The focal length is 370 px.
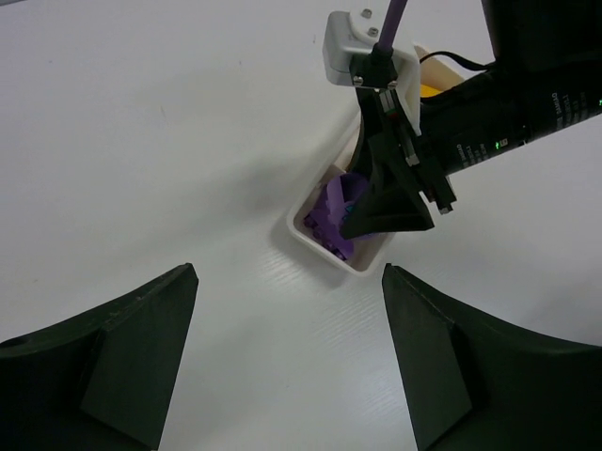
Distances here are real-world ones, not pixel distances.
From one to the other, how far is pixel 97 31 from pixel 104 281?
10.87 inches

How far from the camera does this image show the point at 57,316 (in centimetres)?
34.7

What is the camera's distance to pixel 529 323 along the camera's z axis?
17.18 inches

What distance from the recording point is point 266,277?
39.0cm

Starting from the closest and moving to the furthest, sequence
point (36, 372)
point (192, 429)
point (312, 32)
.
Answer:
point (36, 372)
point (192, 429)
point (312, 32)

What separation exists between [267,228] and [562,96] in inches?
10.96

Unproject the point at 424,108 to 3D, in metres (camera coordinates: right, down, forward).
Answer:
(0.079, -0.077, 0.240)

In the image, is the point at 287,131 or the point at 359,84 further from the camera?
the point at 287,131

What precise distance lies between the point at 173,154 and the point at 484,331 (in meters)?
0.379

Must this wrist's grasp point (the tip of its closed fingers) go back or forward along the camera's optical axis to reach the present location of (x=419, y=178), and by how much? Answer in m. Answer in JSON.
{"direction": "forward", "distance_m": 0.099}

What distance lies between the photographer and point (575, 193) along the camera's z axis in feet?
1.596

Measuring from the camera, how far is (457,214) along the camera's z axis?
17.57 inches

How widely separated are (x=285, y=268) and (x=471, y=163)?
21.6 centimetres

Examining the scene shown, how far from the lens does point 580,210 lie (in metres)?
0.482

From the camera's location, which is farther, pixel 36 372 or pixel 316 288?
pixel 316 288

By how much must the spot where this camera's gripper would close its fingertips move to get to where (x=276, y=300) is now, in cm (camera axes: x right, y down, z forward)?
(-2.3, 5.9, 23.8)

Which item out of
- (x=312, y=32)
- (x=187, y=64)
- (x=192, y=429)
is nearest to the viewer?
(x=192, y=429)

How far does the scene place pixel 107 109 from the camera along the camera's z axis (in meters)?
0.391

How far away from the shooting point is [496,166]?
470 mm

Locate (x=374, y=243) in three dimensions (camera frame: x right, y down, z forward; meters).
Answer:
(0.073, 0.018, 0.382)

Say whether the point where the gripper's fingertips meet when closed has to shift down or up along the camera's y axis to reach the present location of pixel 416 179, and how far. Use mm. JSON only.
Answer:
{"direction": "up", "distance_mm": 50}

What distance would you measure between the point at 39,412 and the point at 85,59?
1.445ft

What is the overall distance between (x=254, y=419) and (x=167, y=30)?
434 mm

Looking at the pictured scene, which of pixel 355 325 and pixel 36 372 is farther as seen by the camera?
pixel 355 325

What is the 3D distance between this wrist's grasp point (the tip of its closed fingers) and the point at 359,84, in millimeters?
116

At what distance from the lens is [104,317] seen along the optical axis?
0.296 feet

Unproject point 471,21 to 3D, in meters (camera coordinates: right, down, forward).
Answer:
(0.233, -0.286, 0.509)
